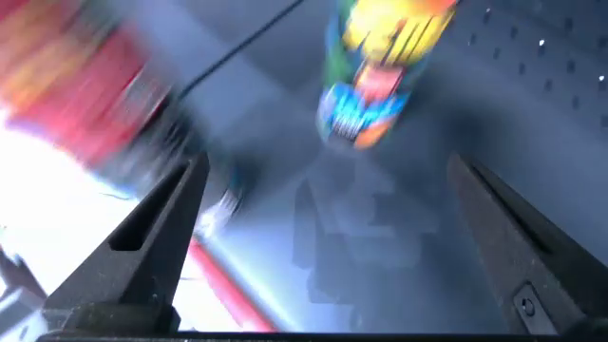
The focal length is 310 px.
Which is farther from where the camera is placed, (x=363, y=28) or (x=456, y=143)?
(x=456, y=143)

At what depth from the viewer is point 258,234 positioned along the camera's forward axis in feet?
0.763

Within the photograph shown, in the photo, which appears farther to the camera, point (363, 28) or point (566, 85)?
point (566, 85)

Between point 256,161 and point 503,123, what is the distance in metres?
0.210

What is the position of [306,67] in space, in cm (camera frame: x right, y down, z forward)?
(0.2, -9.7, 28.9)

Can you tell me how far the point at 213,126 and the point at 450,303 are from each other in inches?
8.87

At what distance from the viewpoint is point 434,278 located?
22.1 centimetres

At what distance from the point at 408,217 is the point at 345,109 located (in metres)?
0.096

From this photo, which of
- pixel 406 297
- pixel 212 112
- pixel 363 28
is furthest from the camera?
pixel 212 112

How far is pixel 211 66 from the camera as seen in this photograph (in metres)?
0.293

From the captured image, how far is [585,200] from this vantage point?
24.2 cm

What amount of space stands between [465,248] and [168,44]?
0.315 m

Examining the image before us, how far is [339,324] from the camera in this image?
211 millimetres

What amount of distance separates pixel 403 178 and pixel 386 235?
1.90 inches

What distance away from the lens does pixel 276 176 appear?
249 millimetres

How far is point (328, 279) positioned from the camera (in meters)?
0.221

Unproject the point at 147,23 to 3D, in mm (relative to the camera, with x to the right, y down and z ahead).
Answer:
(-156, -150, 312)

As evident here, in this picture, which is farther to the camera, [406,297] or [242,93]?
[242,93]

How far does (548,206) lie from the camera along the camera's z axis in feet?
0.789

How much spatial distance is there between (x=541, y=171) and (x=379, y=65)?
18.7 cm

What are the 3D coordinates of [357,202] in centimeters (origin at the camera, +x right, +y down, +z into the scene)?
(4.1, 2.3, 24.1)

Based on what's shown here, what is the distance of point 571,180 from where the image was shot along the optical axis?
0.814ft

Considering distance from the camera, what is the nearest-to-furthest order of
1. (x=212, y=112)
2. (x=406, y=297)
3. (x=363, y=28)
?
1. (x=363, y=28)
2. (x=406, y=297)
3. (x=212, y=112)
